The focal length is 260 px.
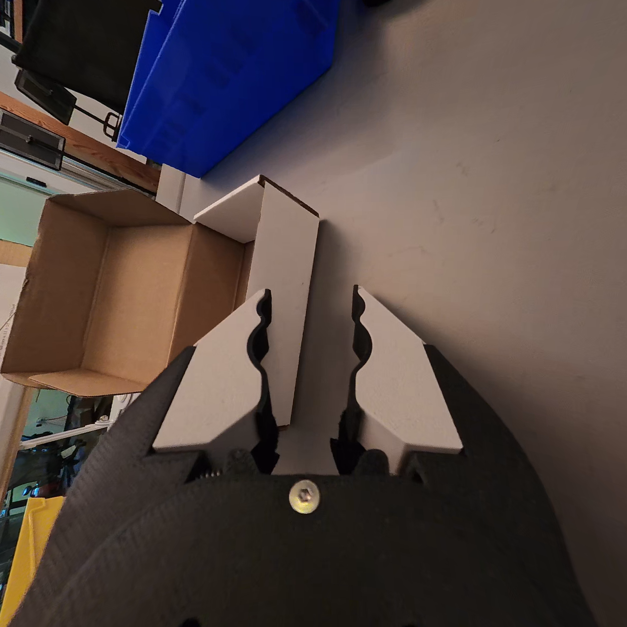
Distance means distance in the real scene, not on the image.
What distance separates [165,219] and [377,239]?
0.616 ft

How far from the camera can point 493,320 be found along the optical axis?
4.42 inches

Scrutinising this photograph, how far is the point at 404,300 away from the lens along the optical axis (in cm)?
14.1

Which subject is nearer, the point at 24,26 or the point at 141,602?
the point at 141,602

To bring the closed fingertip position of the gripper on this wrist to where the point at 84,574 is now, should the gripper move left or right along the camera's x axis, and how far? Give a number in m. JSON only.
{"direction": "left", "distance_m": 0.036}

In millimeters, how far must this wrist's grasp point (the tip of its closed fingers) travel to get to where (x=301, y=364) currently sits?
60

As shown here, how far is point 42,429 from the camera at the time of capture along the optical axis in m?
4.15

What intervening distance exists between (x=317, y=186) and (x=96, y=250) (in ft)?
0.73

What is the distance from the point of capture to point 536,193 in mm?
110

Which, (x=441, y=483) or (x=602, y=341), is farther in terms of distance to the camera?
(x=602, y=341)

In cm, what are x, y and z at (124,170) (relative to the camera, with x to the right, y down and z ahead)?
(-174.8, -131.9, 243.4)

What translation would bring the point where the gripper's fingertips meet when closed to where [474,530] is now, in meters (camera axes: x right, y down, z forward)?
(0.028, 0.052, -0.107)

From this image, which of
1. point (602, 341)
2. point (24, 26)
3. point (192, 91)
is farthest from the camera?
point (24, 26)

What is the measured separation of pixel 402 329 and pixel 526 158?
0.10 meters

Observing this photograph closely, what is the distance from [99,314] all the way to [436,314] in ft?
0.96

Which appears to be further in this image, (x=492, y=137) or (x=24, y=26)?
(x=24, y=26)

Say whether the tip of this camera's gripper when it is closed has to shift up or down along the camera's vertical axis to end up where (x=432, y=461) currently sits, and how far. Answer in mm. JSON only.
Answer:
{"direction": "down", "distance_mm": 48}

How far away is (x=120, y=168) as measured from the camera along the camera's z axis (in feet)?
7.91

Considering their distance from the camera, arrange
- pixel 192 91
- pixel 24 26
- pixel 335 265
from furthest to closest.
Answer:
pixel 24 26
pixel 192 91
pixel 335 265

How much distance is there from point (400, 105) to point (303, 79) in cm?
12.0

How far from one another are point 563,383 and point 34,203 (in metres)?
4.70

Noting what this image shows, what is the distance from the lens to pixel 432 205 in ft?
0.46

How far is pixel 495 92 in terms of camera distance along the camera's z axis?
0.13 m

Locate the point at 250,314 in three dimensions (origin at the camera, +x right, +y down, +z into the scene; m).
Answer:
(-0.026, 0.000, 0.110)

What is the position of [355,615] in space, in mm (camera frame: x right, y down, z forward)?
(6, 43, 38)

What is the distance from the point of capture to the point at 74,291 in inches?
9.58

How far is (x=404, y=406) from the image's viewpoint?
72 mm
